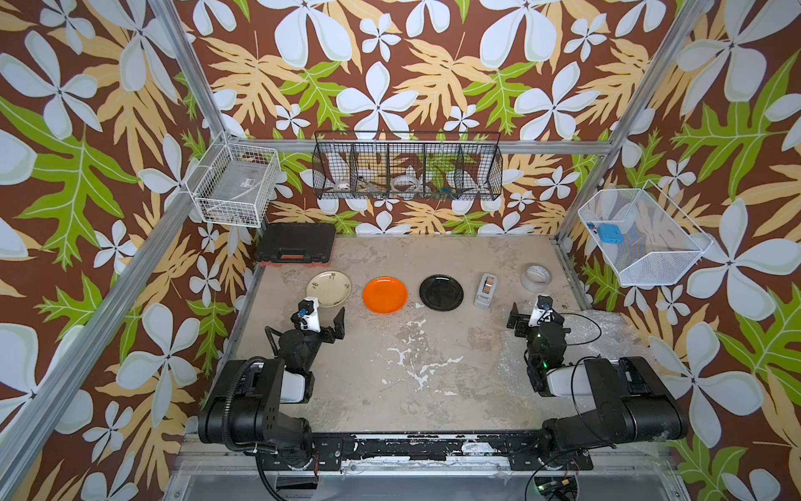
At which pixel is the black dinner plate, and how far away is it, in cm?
(442, 287), 104.2 cm
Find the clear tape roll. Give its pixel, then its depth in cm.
(536, 279), 109.8 cm
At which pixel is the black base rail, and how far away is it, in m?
(350, 452), 0.765 m
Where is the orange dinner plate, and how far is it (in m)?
(380, 294), 1.065 m
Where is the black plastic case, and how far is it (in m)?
(308, 239), 1.202 m
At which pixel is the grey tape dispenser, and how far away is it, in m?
(487, 287), 1.017 m
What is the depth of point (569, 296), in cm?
105.8
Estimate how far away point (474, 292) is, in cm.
105.4
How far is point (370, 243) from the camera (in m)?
1.212
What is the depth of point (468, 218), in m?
1.207
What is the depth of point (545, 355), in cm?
71.4
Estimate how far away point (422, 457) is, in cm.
75.5
